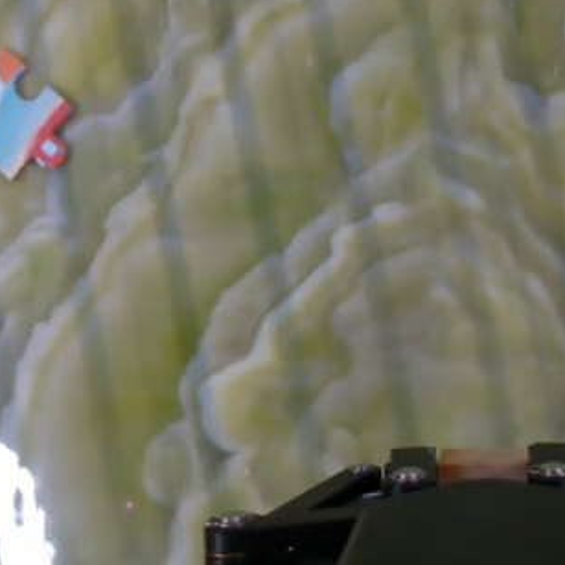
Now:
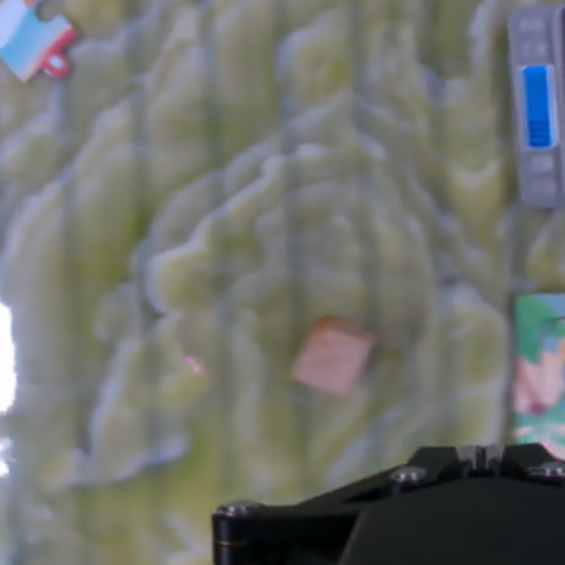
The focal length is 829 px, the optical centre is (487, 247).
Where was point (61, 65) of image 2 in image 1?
[56, 151]
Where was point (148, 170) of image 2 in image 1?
[185, 268]
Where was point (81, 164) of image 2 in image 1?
[98, 274]
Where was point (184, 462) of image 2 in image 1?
out of view
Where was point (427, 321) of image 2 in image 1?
out of view
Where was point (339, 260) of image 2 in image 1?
[446, 347]
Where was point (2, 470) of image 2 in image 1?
out of view
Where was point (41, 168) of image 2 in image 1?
[46, 287]
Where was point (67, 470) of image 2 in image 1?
out of view
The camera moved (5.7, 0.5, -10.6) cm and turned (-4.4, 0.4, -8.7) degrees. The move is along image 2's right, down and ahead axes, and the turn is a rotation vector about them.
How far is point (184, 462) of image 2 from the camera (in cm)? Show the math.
Match in image 1: out of view, so can't triangulate
Depth by eye ≈ 45.7 cm
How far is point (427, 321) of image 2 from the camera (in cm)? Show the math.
Match in image 1: out of view, so can't triangulate
Depth by eye ≈ 45.3 cm
